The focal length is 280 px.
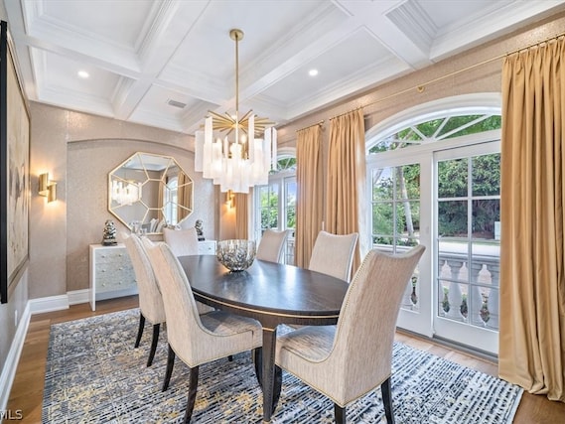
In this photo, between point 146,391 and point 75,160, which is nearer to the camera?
point 146,391

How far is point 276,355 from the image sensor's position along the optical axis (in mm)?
1609

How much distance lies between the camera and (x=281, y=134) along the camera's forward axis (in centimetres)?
444

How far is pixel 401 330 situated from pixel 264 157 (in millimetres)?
2370

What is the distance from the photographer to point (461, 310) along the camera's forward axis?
2.76m

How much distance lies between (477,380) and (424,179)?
1774mm

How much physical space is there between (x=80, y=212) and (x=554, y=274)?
513cm

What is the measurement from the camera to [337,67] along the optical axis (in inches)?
119

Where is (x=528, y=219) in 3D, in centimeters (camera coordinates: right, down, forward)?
(174, 6, 207)

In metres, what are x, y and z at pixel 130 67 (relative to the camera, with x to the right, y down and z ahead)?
(-1.48, -1.41, 2.67)

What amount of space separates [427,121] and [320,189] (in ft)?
4.61

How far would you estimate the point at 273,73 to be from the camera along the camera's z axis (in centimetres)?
283

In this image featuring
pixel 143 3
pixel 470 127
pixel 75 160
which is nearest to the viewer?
pixel 143 3

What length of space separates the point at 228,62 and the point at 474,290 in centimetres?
327

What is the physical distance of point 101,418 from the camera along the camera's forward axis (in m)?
1.61

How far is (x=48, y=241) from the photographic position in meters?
3.55

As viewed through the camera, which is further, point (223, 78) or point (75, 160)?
point (75, 160)

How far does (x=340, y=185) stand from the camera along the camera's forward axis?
11.1 ft

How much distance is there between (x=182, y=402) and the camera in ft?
5.82

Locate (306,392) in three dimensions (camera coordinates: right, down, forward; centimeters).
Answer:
(16, 122, 191)

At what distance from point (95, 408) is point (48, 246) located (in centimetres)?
279

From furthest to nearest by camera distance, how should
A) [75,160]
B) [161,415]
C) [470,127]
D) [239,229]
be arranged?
1. [239,229]
2. [75,160]
3. [470,127]
4. [161,415]
